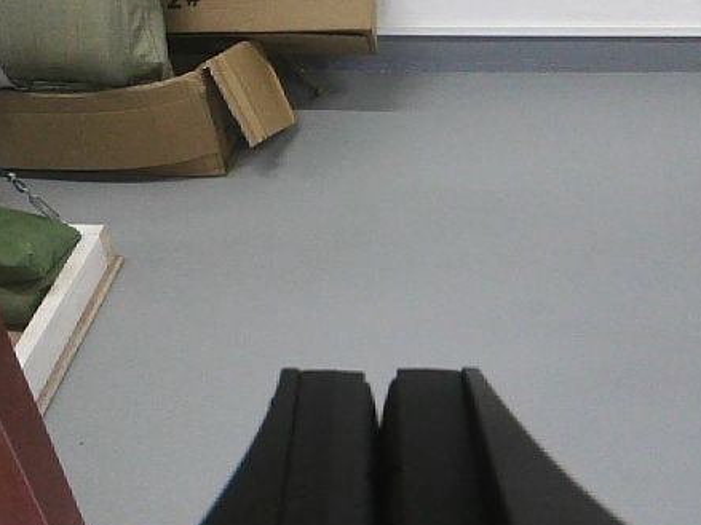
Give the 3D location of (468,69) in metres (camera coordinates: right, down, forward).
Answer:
(0.333, -0.545, 2.202)

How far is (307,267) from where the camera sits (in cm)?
158.0

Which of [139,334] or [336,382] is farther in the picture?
[139,334]

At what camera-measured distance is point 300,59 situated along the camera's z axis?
7.190 ft

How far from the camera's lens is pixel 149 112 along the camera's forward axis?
169.4 centimetres

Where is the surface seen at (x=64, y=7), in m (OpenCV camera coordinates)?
(-0.567, -0.509, 1.583)

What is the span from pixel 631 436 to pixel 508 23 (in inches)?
50.30

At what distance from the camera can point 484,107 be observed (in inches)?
80.62

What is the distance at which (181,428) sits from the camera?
128.4 centimetres

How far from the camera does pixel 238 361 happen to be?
1391 mm

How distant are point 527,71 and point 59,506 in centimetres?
184.0

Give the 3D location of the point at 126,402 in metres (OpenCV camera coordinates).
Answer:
(-0.364, 0.229, 1.333)

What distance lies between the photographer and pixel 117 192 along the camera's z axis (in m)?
1.814

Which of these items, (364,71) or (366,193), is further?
(364,71)

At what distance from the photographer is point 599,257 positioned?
1.562 metres

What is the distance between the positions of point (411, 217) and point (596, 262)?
0.392 metres

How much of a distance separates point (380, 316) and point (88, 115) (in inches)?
30.49

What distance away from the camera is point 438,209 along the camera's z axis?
1.706m

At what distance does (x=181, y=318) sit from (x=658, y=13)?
58.26 inches

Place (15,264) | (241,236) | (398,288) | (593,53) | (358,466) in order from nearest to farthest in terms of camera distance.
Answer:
1. (358,466)
2. (15,264)
3. (398,288)
4. (241,236)
5. (593,53)

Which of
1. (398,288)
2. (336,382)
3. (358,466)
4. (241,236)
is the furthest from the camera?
(241,236)

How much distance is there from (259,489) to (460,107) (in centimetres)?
202.5

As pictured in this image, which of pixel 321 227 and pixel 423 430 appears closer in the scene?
pixel 423 430
